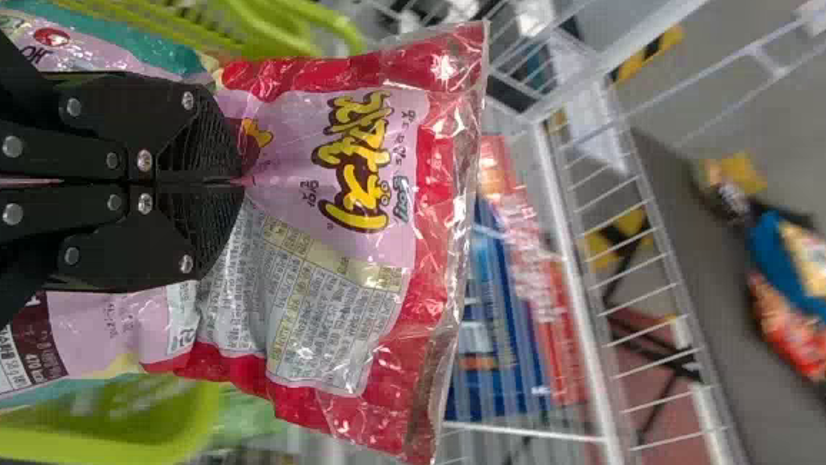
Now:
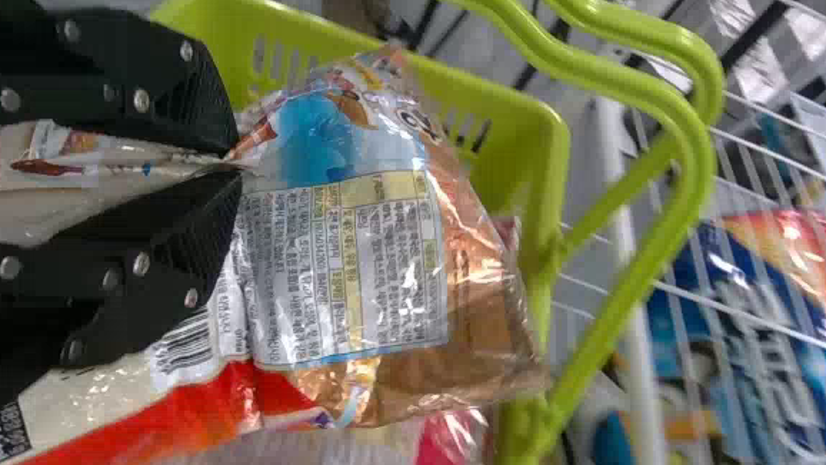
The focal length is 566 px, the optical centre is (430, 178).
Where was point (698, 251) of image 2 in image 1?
hidden
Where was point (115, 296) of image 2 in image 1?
on the gripper
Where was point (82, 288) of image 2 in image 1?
on the gripper
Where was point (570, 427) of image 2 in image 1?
hidden
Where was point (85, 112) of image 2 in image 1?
on the gripper
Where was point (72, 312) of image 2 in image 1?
on the gripper
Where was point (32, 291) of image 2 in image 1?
on the gripper
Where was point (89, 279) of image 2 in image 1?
on the gripper
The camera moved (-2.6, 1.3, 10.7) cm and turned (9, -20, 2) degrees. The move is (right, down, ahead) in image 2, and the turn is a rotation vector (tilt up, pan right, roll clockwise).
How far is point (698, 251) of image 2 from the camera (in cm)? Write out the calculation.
Match in image 1: hidden, so can't triangulate
Depth by eye: about 41.9 cm
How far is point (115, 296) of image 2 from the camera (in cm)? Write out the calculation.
Match in image 1: it moves with the camera, so can't triangulate
Depth by eye: about 11.9 cm
